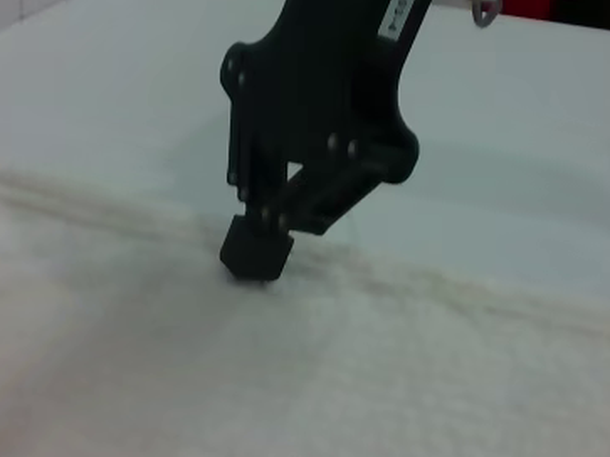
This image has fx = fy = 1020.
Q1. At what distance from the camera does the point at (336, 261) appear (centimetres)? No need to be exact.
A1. 40

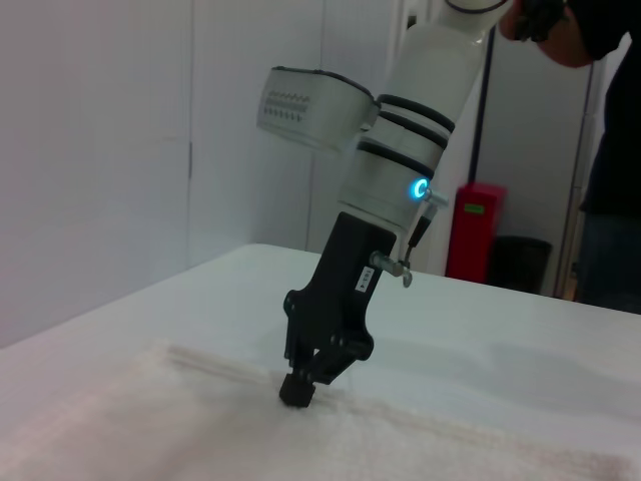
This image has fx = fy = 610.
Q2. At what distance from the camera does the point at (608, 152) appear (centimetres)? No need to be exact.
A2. 113

